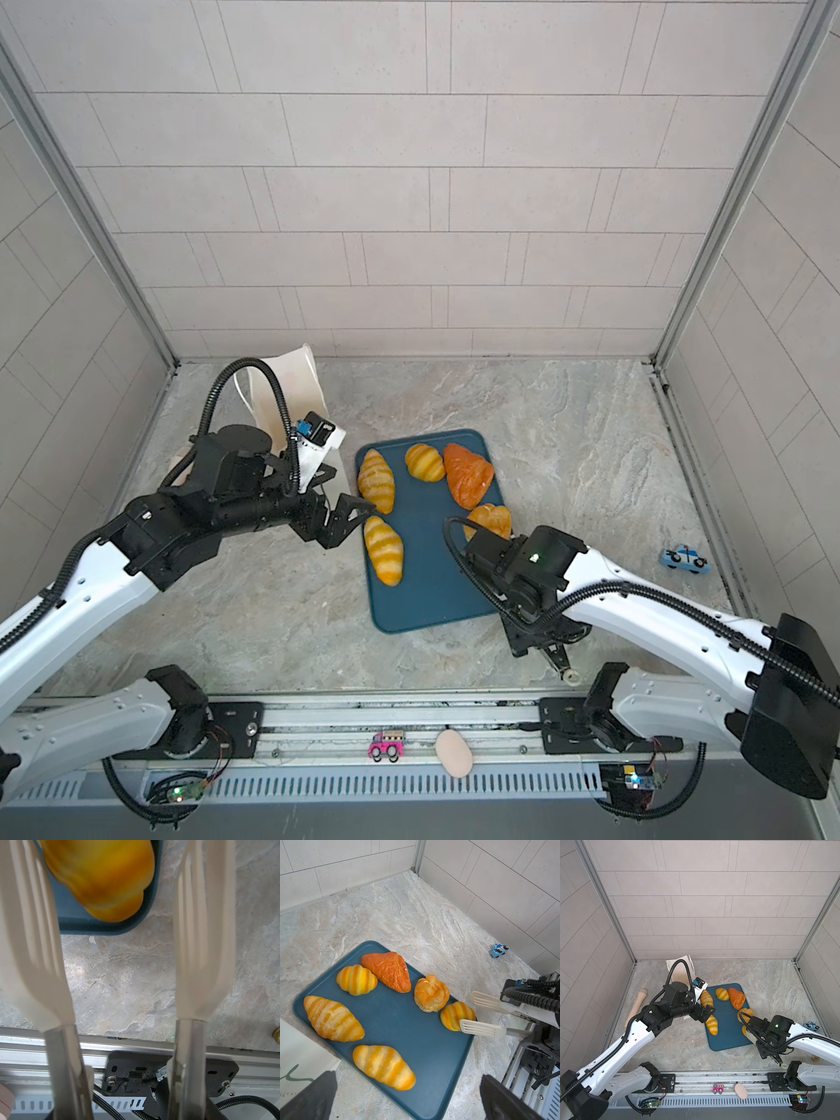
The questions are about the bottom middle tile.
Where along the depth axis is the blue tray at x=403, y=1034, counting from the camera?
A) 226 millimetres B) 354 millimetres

B

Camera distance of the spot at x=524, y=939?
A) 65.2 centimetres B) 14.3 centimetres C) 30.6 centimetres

A

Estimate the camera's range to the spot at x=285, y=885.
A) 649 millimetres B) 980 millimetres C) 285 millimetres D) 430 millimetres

D

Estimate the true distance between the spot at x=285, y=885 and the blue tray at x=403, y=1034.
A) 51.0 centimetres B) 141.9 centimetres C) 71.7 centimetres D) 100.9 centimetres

A

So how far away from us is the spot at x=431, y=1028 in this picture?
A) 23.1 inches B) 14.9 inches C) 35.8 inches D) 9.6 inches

B

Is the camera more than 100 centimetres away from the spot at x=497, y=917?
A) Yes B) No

B

